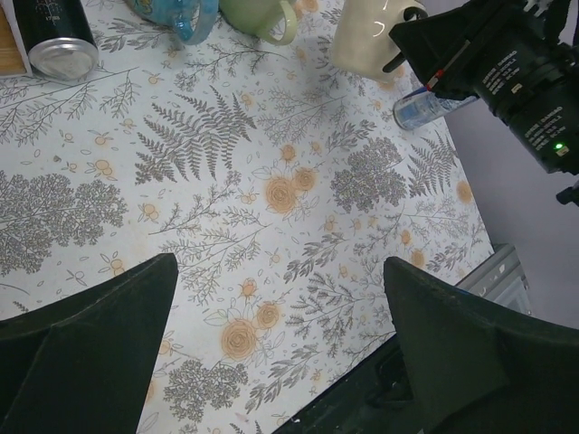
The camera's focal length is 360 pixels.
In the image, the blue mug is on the left.
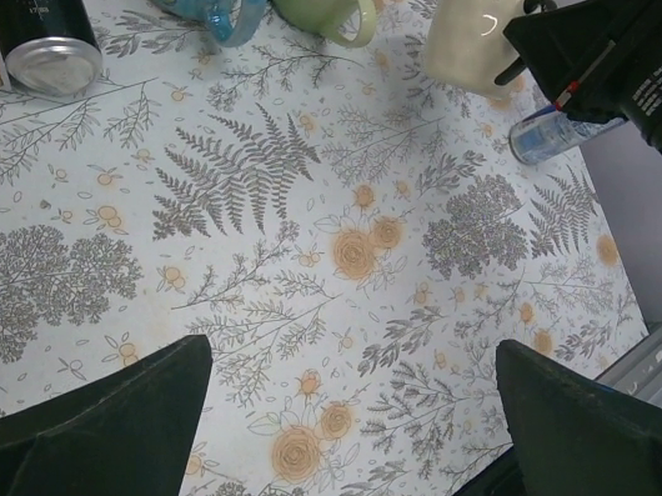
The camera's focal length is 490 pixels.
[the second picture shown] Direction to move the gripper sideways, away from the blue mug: right.
